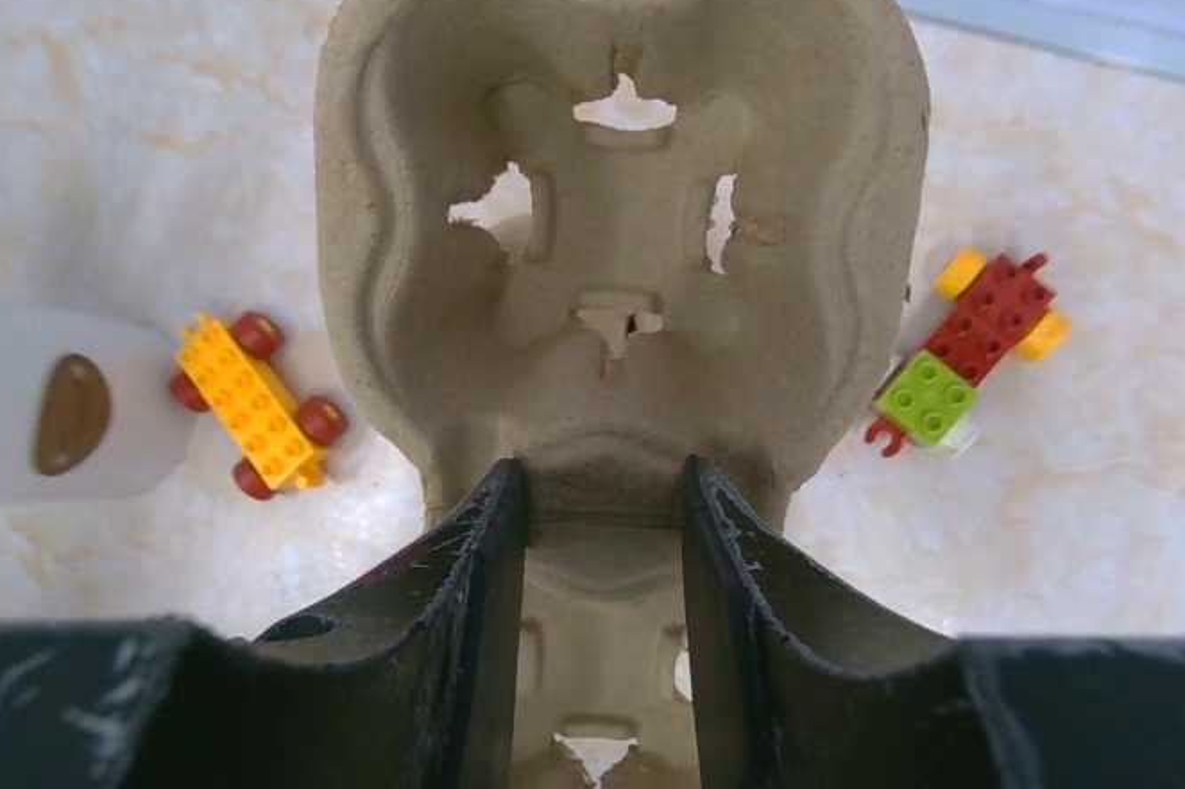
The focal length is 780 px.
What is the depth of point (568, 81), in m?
0.152
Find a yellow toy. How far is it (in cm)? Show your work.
Location: (224, 381)
Edge pixels: (195, 324), (318, 485)
Size in the image = sqrt((318 - 195)^2 + (485 - 324)^2) = 203 px
True size ≈ 11.4 cm
Distance from the camera = focal length * true size / size in the image = 780 * 11.4 / 203 = 43.8 cm
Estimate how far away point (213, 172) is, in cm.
46.6
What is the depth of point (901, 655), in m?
0.063
